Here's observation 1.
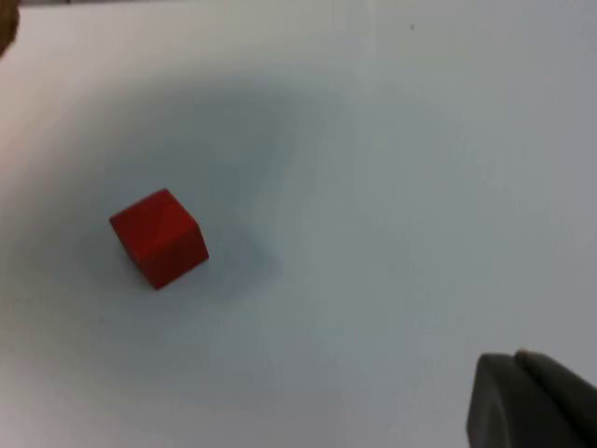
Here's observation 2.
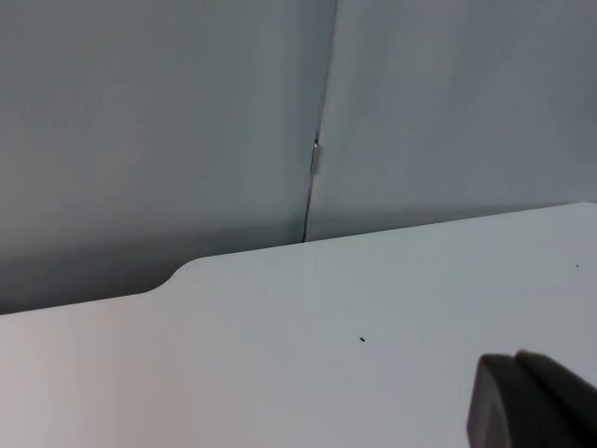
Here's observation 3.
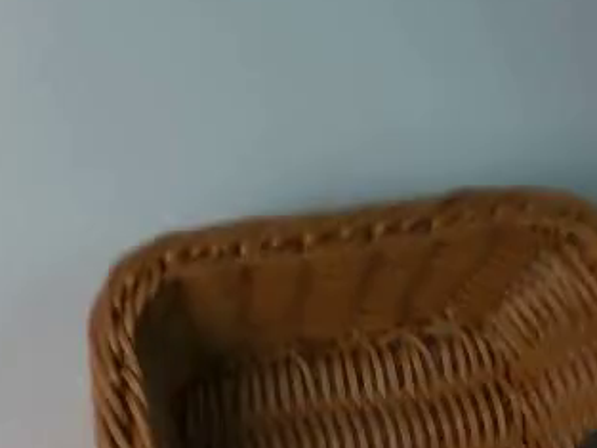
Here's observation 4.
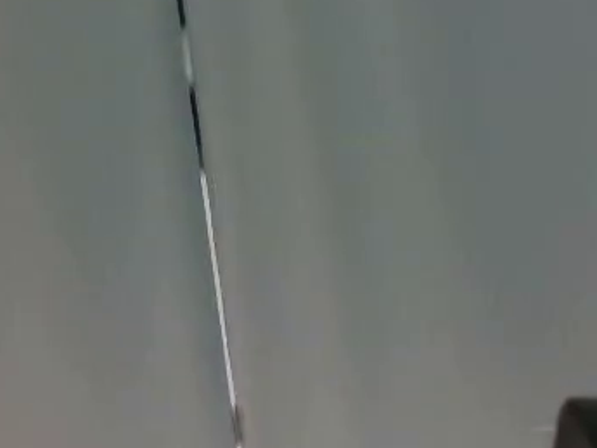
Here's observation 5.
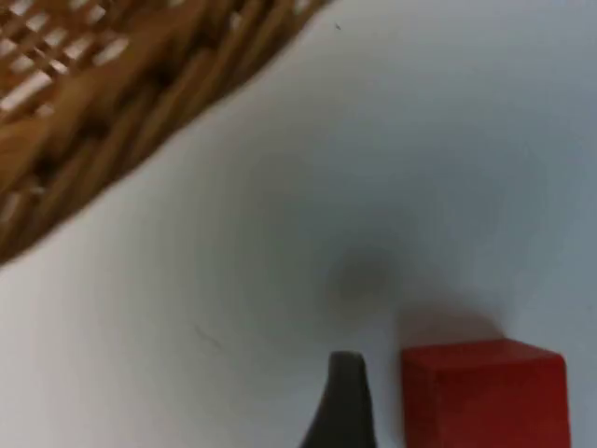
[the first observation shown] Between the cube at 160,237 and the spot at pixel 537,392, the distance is 13.7 inches.
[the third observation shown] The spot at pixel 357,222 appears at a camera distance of 14.5 inches.
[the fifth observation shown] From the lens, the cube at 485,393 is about 8.2 inches away.
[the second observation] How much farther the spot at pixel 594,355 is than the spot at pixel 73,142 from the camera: 3.7 inches.
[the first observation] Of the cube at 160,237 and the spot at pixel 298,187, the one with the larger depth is the spot at pixel 298,187.
